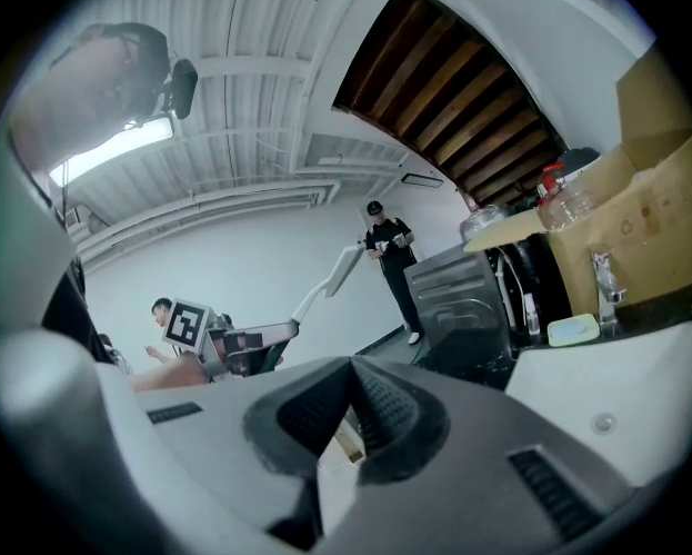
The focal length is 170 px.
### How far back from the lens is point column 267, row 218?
205.0 centimeters

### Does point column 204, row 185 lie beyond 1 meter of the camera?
yes

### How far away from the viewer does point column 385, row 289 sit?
251.8 centimeters

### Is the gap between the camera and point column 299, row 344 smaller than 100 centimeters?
no

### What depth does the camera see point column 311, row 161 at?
185.3 centimeters

